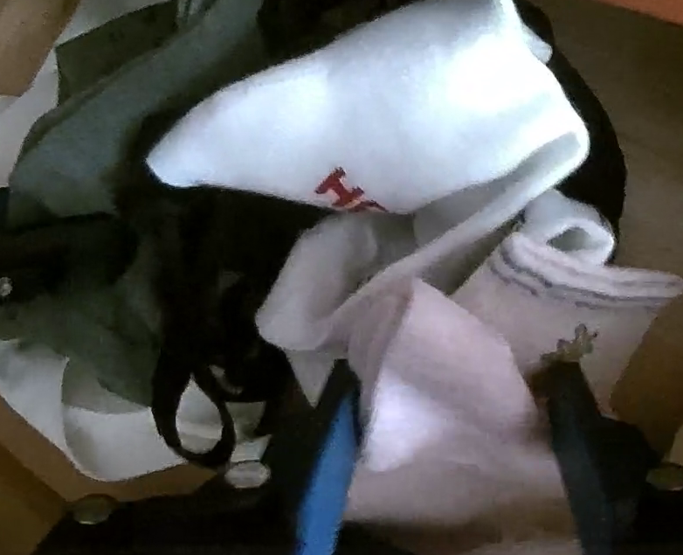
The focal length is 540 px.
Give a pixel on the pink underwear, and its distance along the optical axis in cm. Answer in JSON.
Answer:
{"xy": [441, 403], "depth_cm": 10.3}

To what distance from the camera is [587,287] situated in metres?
0.101

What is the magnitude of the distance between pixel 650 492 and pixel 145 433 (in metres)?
0.140

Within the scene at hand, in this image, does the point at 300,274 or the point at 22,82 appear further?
the point at 22,82

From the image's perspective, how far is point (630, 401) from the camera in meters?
0.151

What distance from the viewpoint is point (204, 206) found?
146 mm

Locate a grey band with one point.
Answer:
(580,289)

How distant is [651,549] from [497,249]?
6.3 cm

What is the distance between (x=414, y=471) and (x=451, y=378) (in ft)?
0.102

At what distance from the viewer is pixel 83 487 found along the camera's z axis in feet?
0.632

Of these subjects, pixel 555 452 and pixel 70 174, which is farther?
pixel 70 174

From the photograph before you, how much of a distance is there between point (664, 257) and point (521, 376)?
8.7cm

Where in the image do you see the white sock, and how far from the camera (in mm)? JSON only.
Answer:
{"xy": [405, 133], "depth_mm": 100}

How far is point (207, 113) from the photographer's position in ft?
0.362

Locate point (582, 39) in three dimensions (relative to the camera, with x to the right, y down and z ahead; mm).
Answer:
(91, -93, 178)

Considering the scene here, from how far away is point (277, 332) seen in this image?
0.130m

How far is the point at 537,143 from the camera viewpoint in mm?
96

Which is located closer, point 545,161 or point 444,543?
point 545,161

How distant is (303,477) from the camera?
3.22 inches

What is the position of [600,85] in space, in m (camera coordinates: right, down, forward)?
(0.094, -0.071, 0.173)
